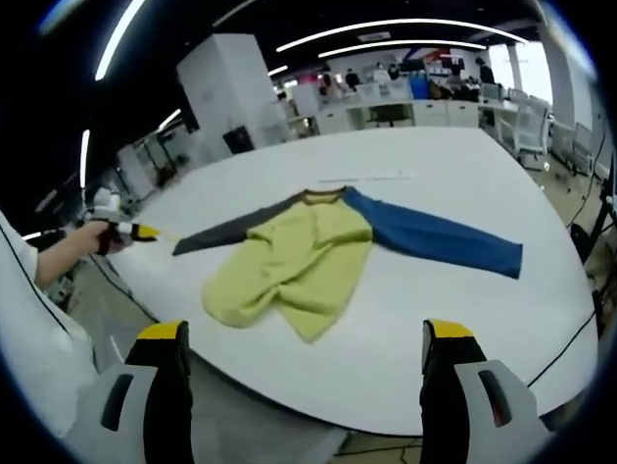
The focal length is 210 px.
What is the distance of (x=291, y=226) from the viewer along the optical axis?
0.493 metres

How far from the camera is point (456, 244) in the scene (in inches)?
11.96

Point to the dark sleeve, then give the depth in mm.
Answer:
(230, 232), 565 mm

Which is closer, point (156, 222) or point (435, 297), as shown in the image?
point (435, 297)

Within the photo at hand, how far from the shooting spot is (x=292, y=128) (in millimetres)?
3217

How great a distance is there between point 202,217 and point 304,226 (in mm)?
483

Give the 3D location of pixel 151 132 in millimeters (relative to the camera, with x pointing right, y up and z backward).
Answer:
(-4438, 2817, -4123)

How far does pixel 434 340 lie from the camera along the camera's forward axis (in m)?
0.072

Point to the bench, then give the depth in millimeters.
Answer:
(465, 320), 207 millimeters

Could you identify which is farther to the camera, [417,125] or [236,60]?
[236,60]

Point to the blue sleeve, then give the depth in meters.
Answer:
(436, 241), 0.326 meters

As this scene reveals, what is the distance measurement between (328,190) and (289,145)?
75.9 centimetres

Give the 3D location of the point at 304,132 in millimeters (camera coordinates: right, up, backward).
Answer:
(-73, 1759, -3398)

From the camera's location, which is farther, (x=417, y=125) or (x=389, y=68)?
(x=389, y=68)

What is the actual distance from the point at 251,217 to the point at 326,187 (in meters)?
0.240

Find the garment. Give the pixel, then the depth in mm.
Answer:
[299,256], 380 mm

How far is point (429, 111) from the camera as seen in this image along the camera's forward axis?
1697 millimetres

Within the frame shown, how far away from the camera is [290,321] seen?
30.1cm

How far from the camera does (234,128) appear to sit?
8.910 ft

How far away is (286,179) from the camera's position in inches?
29.81

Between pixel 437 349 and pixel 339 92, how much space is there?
4.912m
